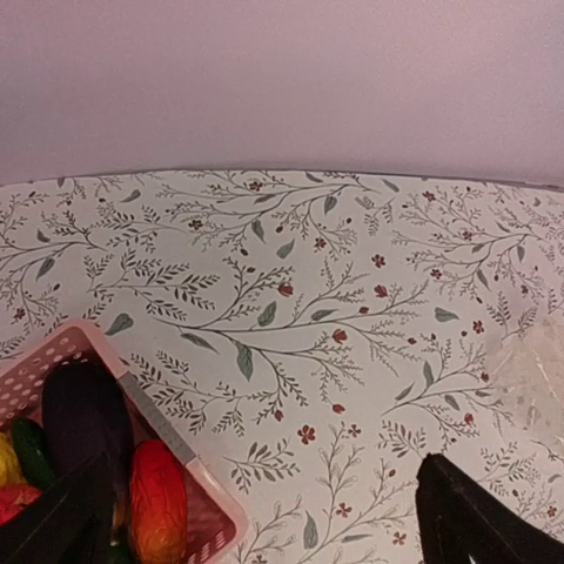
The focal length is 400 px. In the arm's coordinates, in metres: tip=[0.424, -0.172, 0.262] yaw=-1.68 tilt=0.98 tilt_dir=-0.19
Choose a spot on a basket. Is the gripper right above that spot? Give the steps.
Basket: at (216, 522)
Going straight down, the gripper lands at: (234, 486)
Gap right in the image ≈ -0.015 m
Gap up in the image ≈ -0.032 m
Image right, in the arm's axes = (cos(yaw), sin(yaw)) = (cos(-1.68), sin(-1.68)) = (-0.109, -0.994)
Image up, in the arm's axes = (-sin(yaw), cos(yaw)) = (0.994, -0.109)
Move = gap right · image right + gap up · image up = -0.015 · (-0.109, -0.994) + (-0.032) · (0.994, -0.109) = (-0.030, 0.018) m
New position = tip + move = (0.424, -0.172) + (-0.030, 0.018) = (0.394, -0.154) m
Distance to move = √((-0.030)² + 0.018²) = 0.035 m
Lined up (within 0.02 m)? 0.035 ≥ 0.02, so no
